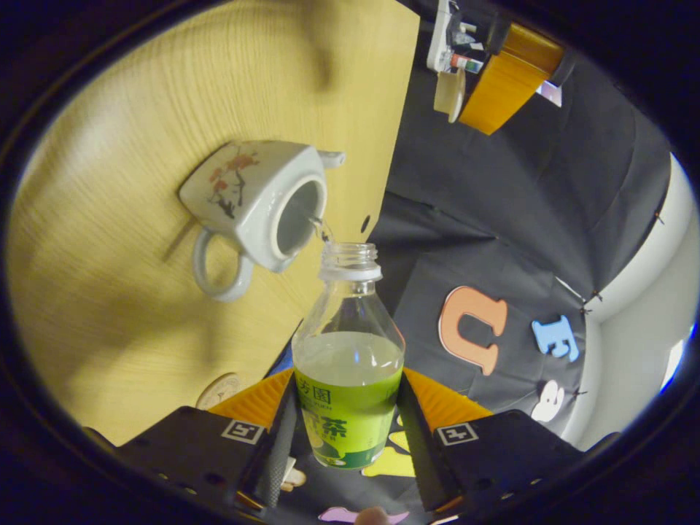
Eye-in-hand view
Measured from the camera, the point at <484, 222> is 35.4 in away.
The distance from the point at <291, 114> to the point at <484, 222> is 38.5 in.
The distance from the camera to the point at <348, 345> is 3.9 in.
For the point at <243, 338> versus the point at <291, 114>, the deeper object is the point at <243, 338>.
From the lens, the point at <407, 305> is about 27.2 in away.
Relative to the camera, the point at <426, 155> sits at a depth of 30.9 in.
